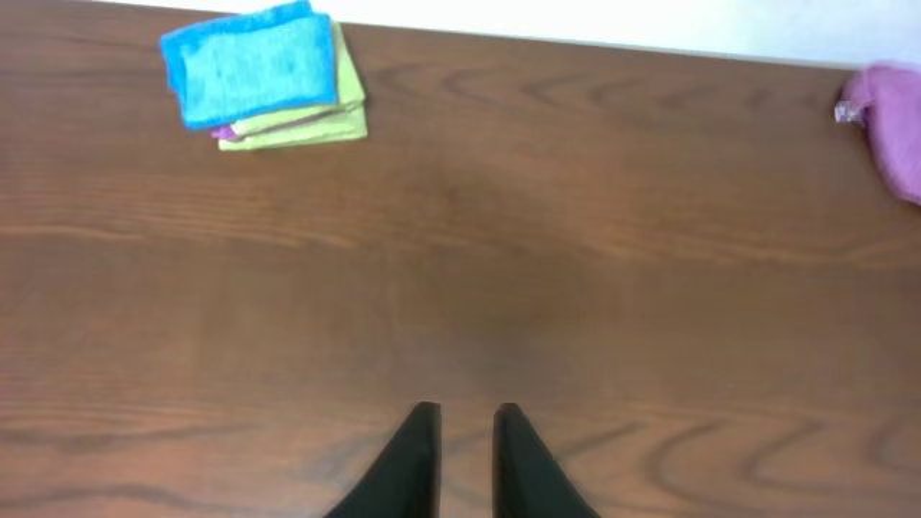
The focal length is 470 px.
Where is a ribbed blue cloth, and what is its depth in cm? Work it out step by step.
Position in the image: (251, 62)
Edges: (169, 81), (333, 48)
Size in pixels = √((333 - 169)² + (81 - 48)²) = 167 px
Actual size ≈ 17.3 cm
Depth = focal length × actual size / size in pixels = 470 × 17.3 / 167 = 48.7 cm
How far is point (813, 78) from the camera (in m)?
0.700
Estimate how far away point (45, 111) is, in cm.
53.1
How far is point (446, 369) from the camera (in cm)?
45.2
